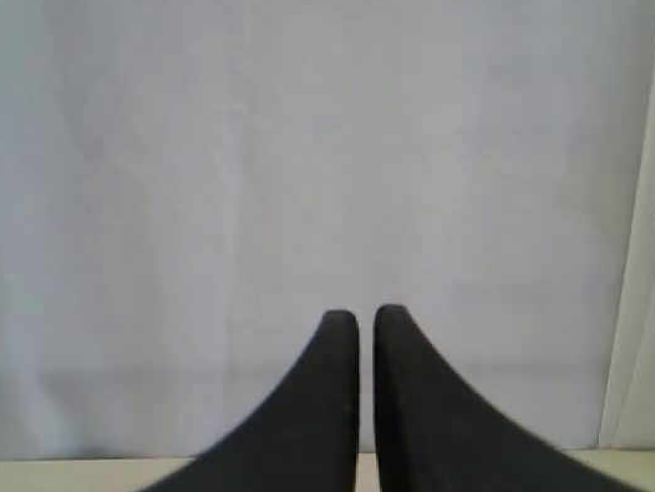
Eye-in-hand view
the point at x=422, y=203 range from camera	72 centimeters
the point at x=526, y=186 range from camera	71 centimeters
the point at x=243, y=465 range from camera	7 centimeters
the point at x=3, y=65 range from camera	68 centimeters
